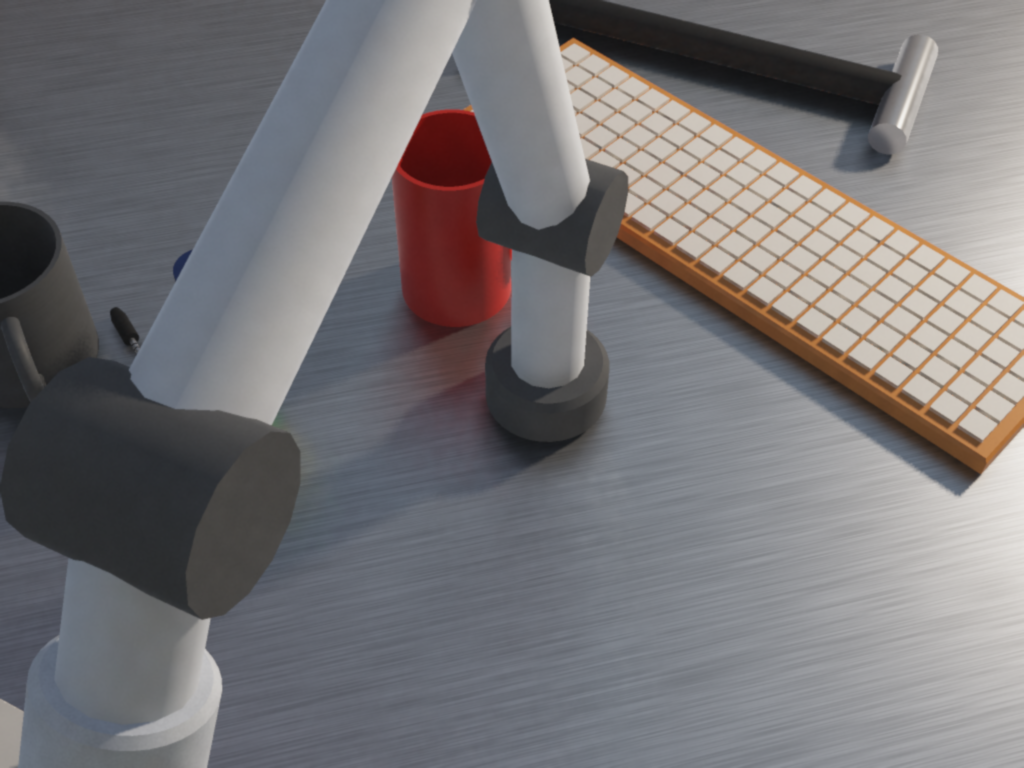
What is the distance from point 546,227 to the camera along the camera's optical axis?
63.8cm

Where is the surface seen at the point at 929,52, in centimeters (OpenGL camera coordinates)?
(30.6, 24.3, -95.8)

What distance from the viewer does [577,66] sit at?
0.962m

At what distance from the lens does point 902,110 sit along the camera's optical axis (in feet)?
2.996

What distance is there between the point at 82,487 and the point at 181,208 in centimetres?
57.7

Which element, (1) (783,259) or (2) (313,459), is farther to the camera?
(1) (783,259)

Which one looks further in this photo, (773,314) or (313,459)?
(773,314)

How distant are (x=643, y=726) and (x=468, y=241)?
0.958ft

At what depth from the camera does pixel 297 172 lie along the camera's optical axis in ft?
1.235

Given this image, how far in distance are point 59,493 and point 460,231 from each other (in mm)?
438

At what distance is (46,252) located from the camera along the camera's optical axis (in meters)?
0.785

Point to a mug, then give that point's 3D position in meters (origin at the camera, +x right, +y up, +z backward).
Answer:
(445,225), at (-0.038, 0.091, -0.751)

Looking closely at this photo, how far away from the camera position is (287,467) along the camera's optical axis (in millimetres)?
368

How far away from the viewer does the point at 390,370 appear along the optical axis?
79.7cm

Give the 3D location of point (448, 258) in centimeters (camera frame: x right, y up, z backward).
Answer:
(-3.8, 7.4, -77.2)

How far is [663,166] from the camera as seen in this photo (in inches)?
35.00

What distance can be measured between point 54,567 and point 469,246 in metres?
0.293

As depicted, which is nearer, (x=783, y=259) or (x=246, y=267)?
(x=246, y=267)

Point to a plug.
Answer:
[124,328]
